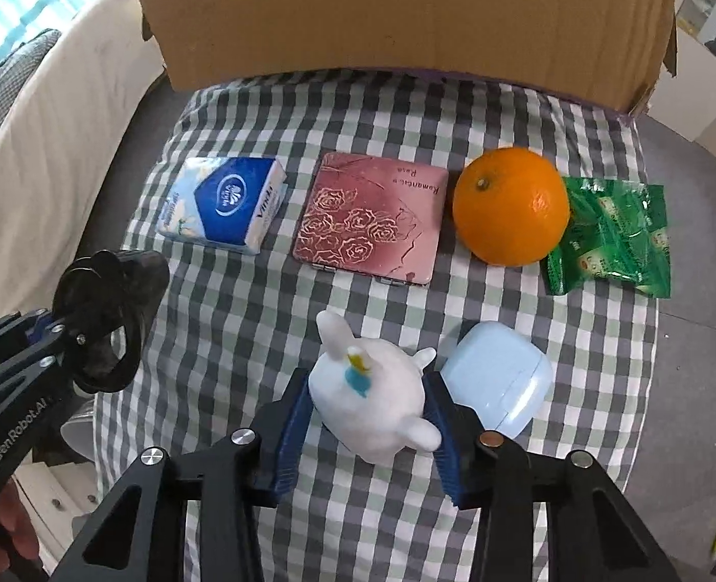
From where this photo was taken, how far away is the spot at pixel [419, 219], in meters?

The camera sees the spot at pixel [419, 219] at a depth of 0.152 m.

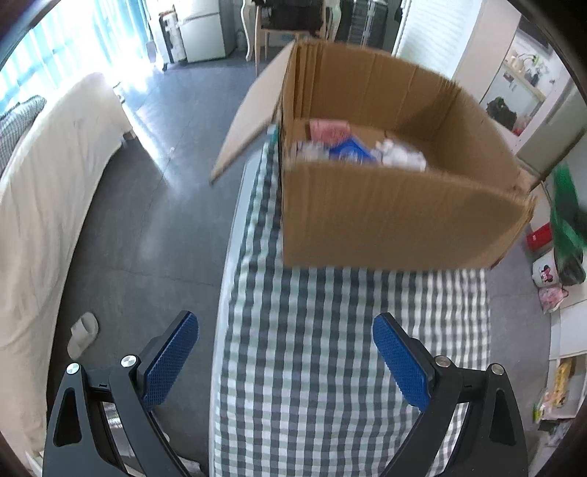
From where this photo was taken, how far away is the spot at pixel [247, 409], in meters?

The camera sees the spot at pixel [247, 409] at a depth of 0.201 m.

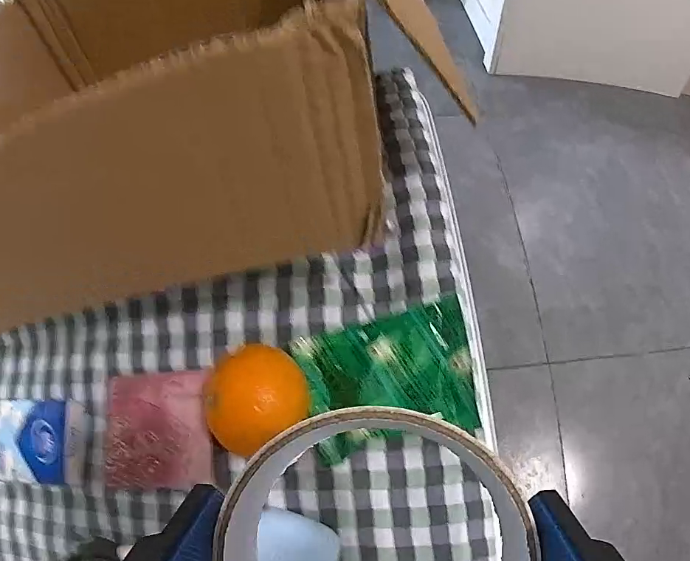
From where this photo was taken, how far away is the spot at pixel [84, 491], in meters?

The camera sees the spot at pixel [84, 491] at a depth of 0.218 m.

